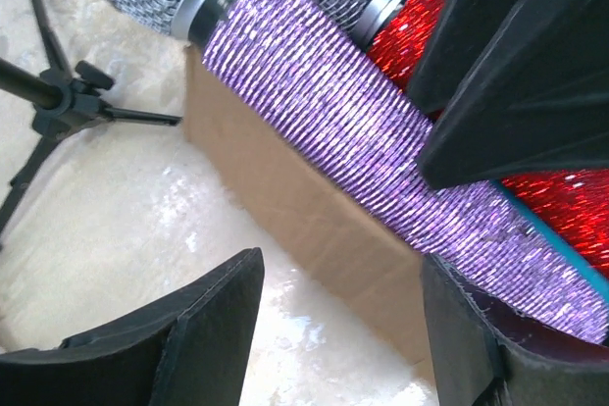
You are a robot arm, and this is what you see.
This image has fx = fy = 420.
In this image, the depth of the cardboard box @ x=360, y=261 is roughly 17 cm.
